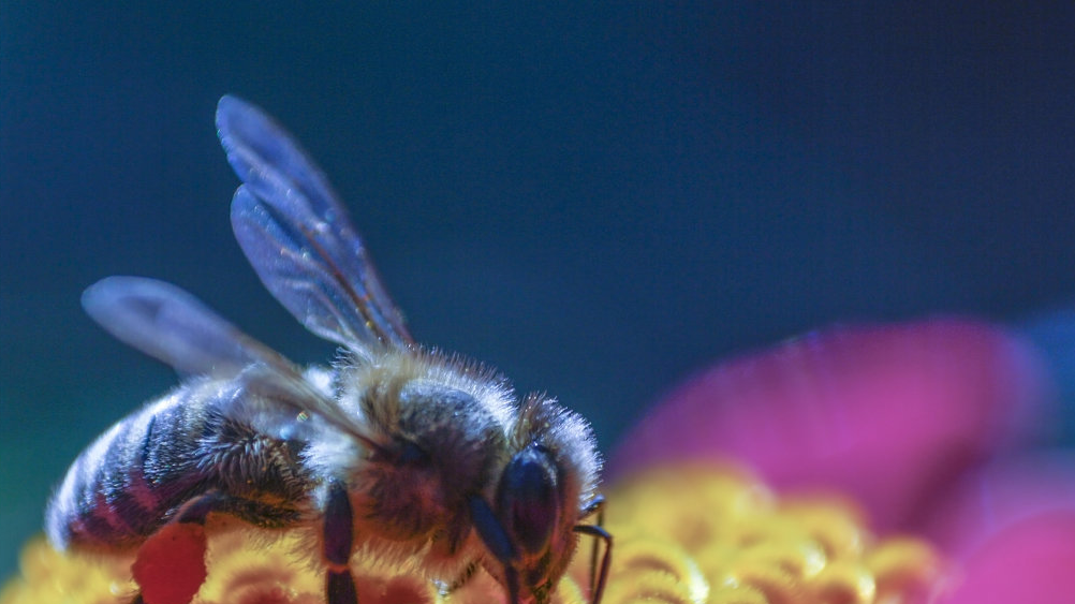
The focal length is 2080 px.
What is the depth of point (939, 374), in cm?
6.4
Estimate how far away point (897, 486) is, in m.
0.062
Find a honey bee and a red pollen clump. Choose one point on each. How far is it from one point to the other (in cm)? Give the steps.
Honey bee: pixel (328, 421), depth ≈ 4.5 cm
Red pollen clump: pixel (171, 565), depth ≈ 4.6 cm
Offset in the image plane ≈ 0.5 cm
Depth offset = 4.6 - 4.5 = 0.1 cm
Straight-line distance = √(offset in the image plane² + depth offset²) = √(0.5² + 0.1²) = 0.5 cm
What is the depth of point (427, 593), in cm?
4.7
